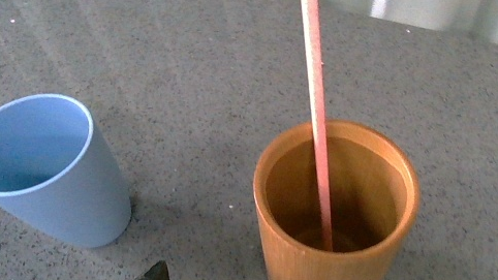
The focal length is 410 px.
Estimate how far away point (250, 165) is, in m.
0.366
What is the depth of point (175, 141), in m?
0.383
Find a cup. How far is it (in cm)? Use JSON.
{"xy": [40, 160], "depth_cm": 29.4}
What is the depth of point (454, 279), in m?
0.307
